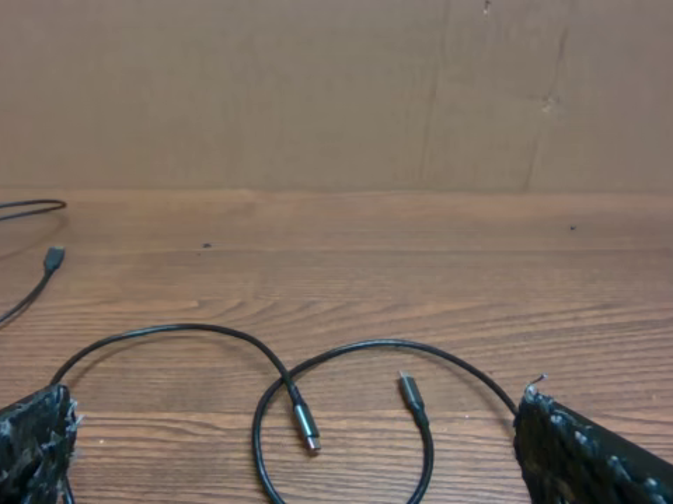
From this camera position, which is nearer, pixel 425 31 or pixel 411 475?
pixel 411 475

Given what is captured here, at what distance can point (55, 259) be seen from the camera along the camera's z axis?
428 millimetres

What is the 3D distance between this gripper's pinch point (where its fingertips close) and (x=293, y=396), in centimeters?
20.8

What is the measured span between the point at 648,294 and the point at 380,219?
271 mm

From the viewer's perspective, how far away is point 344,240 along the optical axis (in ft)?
1.639

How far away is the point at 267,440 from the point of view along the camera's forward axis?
0.913 ft

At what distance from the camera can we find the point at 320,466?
26.5 centimetres

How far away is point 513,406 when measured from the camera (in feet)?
1.014

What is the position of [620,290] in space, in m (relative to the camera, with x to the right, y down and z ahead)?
(0.263, 0.036, 0.441)

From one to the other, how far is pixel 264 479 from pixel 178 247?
287mm

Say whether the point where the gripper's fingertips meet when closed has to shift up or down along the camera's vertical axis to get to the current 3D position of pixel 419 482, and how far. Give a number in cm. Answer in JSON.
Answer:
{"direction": "down", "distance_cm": 9.6}

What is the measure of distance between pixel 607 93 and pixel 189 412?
1.991 ft

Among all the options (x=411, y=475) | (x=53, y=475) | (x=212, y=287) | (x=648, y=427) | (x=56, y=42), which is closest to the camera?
(x=53, y=475)

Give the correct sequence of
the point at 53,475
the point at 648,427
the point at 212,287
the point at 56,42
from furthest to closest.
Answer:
the point at 56,42 > the point at 212,287 > the point at 648,427 > the point at 53,475

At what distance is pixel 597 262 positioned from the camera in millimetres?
482

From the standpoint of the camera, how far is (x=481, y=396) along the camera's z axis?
319 millimetres

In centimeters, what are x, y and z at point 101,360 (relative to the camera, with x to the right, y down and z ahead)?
(-17.5, 8.1, 32.6)

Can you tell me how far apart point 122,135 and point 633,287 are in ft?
1.962

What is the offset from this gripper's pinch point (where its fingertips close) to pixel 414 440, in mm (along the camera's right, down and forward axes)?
(56, 83, 191)

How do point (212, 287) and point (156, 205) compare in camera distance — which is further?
point (156, 205)

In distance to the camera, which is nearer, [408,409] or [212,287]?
[408,409]

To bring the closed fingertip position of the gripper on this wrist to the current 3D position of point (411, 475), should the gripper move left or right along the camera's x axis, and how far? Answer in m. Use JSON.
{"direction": "right", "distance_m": 0.051}

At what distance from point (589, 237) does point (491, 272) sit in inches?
6.14

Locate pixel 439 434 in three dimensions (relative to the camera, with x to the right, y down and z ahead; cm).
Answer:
(6.4, 11.5, 29.0)

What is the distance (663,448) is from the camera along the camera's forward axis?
0.292 meters

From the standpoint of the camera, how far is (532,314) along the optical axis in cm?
40.2

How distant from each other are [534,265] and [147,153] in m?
0.483
